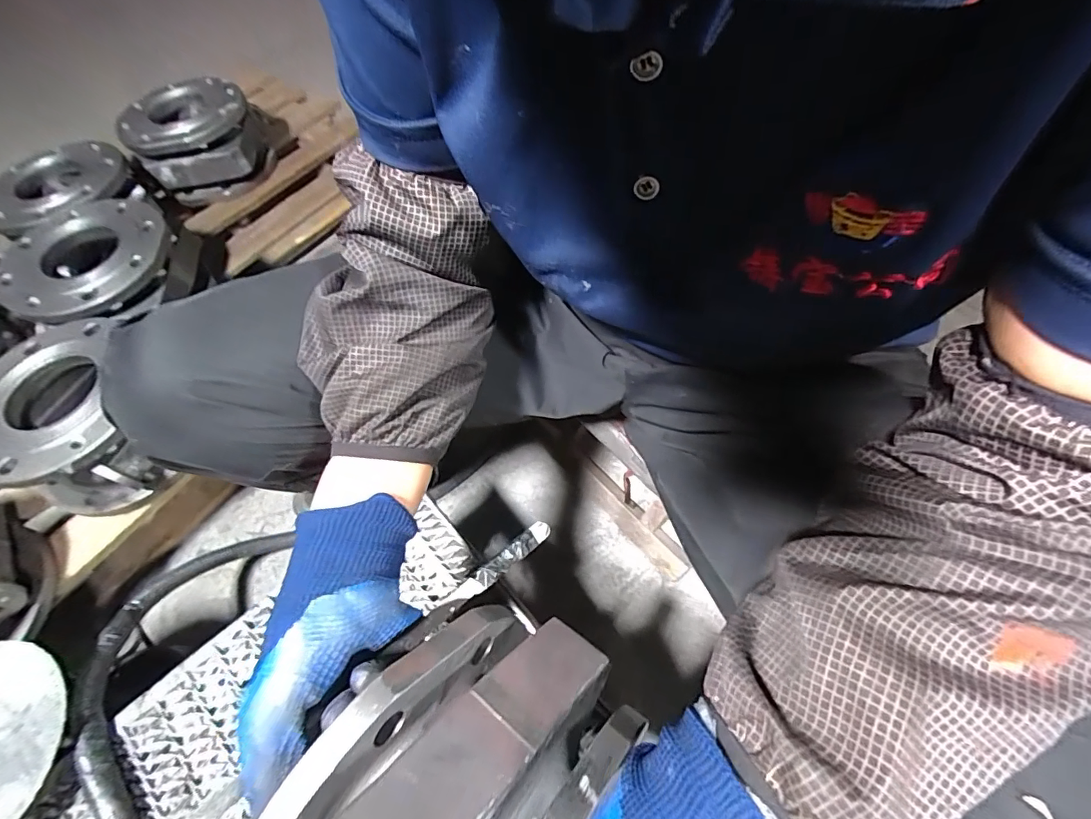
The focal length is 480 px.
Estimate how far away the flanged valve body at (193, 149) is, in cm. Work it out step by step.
Opposite edges: (154, 89), (245, 184)
Physical size ≈ 23.3 cm
Size in the image = √((245 − 154)² + (184 − 89)²) = 132 px
Depth = focal length × physical size ÷ size in the image = 480 × 23.3 ÷ 132 = 84.7 cm
